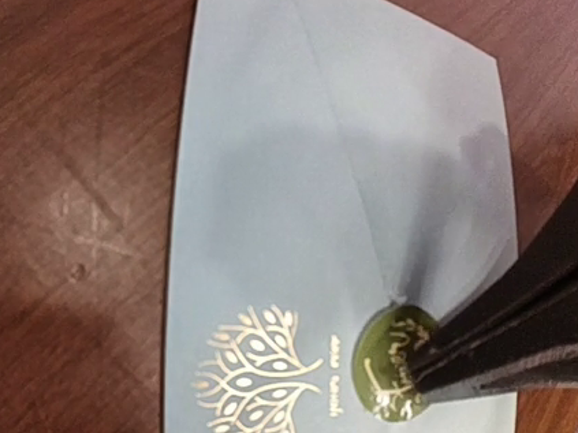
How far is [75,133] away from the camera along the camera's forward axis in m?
0.087

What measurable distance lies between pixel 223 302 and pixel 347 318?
1.23 inches

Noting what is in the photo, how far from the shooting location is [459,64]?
14.7 centimetres

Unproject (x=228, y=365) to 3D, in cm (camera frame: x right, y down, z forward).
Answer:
(-1.3, 3.1, 9.1)

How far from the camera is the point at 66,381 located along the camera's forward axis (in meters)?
0.077

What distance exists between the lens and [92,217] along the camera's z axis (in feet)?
0.281

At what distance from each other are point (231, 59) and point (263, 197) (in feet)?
0.114

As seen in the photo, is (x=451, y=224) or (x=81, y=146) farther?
(x=451, y=224)

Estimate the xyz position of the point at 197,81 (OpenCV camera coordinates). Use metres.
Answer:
(-0.021, -0.031, 0.101)

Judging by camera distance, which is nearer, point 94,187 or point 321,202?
point 94,187

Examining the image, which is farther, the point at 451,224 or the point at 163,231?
the point at 451,224

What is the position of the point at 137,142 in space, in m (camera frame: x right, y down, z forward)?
(-0.032, -0.016, 0.093)

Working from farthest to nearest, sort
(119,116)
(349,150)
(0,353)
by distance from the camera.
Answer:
(349,150)
(119,116)
(0,353)

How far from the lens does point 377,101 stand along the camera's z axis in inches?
4.91

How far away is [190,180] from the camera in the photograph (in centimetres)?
9.6

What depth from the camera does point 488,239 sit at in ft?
0.443

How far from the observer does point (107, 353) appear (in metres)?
0.082

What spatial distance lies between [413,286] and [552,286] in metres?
0.042

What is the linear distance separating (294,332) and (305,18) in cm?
8.3

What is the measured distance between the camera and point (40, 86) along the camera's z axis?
3.36 inches

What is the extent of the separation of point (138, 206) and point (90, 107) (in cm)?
2.4

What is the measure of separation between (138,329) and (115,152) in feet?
0.120

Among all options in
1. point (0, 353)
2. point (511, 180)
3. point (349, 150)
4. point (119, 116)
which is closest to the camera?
point (0, 353)
